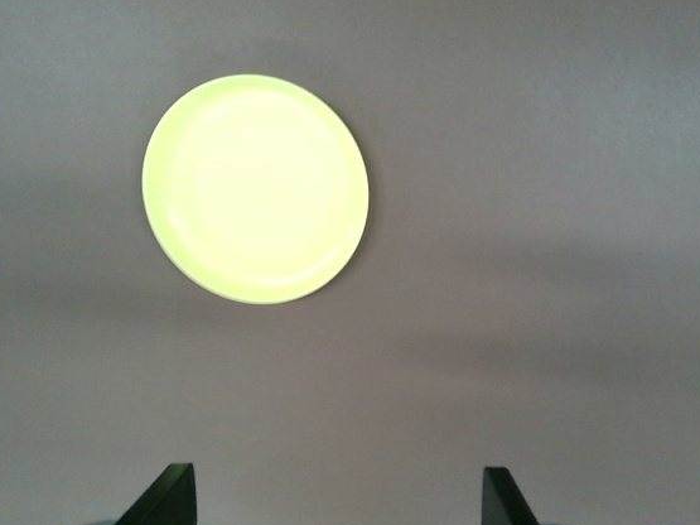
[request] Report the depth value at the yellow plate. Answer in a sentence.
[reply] The distance between the camera and the yellow plate comes out to 41.3 cm.
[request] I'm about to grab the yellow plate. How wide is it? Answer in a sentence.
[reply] The width across the yellow plate works out to 18.6 cm.
